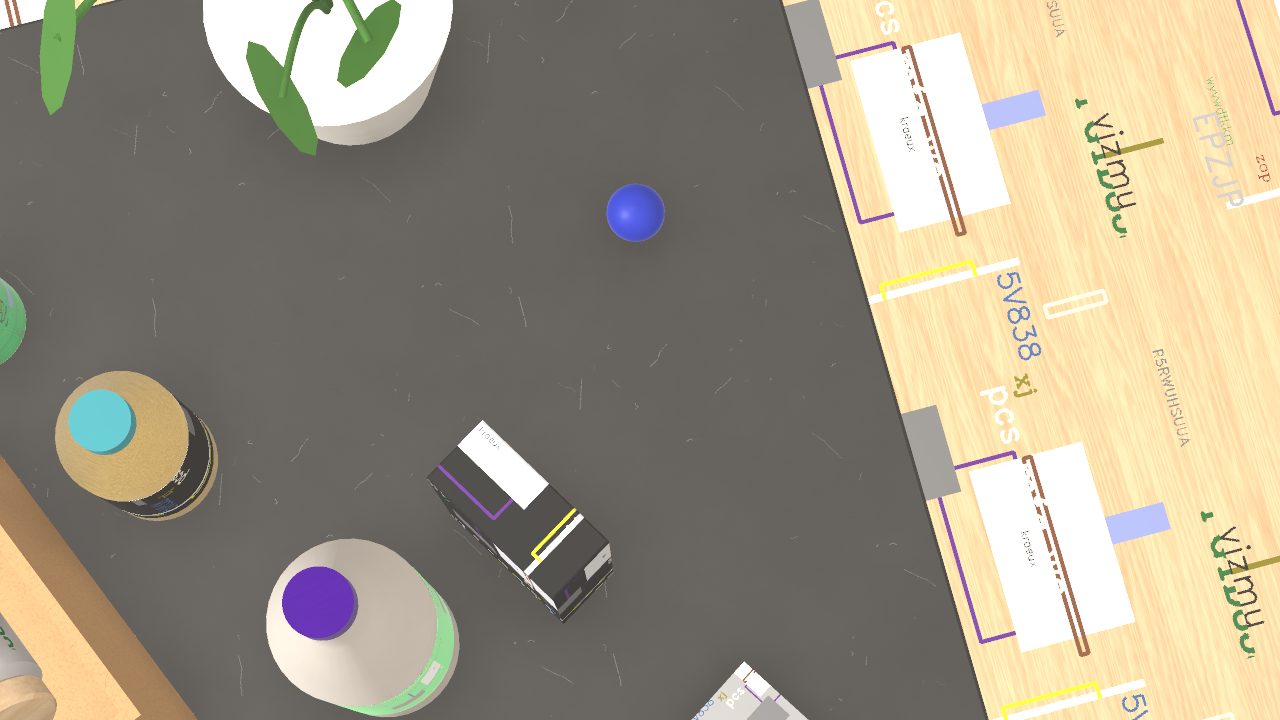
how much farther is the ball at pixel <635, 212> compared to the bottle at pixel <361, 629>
0.8 ft
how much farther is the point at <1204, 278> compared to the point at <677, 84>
2.9 ft
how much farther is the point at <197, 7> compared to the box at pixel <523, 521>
0.7 ft
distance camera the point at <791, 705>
4.5 ft
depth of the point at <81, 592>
4.3 ft
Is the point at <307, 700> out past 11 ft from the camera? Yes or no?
No
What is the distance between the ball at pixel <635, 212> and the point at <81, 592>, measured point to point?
1.1 ft
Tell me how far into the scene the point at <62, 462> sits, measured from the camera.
4.3 ft
